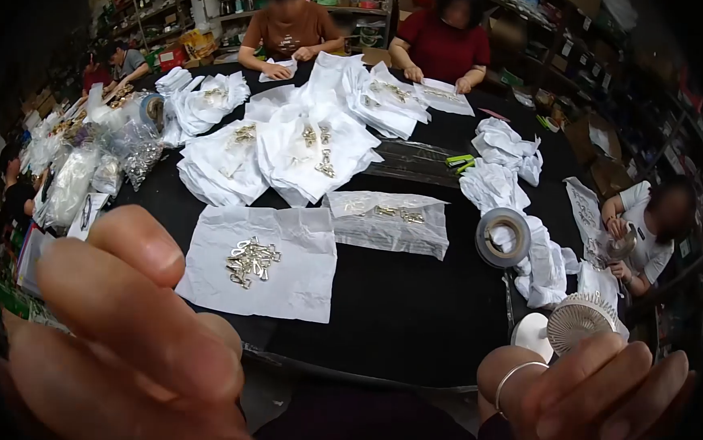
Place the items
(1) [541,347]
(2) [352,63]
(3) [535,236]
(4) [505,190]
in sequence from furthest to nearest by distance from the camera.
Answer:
(2) [352,63] > (4) [505,190] > (3) [535,236] > (1) [541,347]

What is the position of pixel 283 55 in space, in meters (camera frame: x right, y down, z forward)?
(-0.355, -0.877, 1.068)

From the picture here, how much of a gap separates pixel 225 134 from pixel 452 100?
2.855ft

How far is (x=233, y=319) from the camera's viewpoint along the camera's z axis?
1.343 feet

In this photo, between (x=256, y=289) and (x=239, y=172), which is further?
(x=239, y=172)

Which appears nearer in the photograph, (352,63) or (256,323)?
(256,323)

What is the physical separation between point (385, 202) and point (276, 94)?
1.433 ft

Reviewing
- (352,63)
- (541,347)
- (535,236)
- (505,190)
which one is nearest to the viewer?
(541,347)

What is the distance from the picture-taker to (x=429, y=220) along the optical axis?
56.1cm

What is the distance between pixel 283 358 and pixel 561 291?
2.127ft

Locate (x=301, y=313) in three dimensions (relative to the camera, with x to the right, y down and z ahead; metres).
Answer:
(-0.088, 0.166, 0.410)

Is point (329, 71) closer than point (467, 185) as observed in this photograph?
No

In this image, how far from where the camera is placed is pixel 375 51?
1.894 meters

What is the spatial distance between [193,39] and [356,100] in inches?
98.92

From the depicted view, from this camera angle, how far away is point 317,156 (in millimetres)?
607

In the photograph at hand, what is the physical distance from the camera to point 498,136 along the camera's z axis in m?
0.680

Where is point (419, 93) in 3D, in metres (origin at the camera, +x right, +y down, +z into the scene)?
(0.278, -0.518, 0.887)

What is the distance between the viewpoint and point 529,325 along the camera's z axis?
1.320ft

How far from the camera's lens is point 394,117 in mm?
719

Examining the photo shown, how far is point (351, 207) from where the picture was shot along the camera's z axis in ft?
1.839

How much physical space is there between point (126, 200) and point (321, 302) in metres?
0.741

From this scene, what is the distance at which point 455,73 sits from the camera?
95.0cm

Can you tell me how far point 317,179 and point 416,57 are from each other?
0.873 meters
